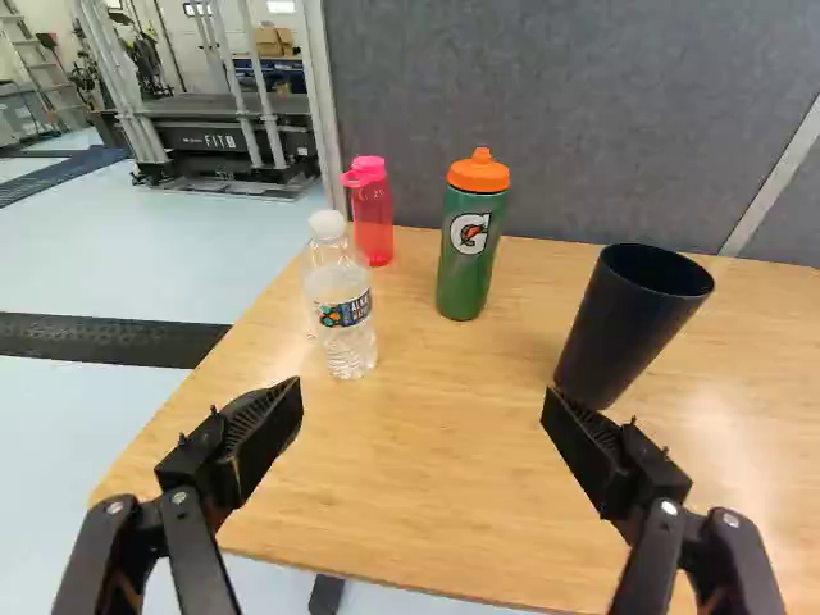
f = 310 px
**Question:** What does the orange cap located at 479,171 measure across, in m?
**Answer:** Roughly 0.065 metres.

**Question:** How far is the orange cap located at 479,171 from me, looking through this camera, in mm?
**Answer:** Estimated at 323 millimetres.

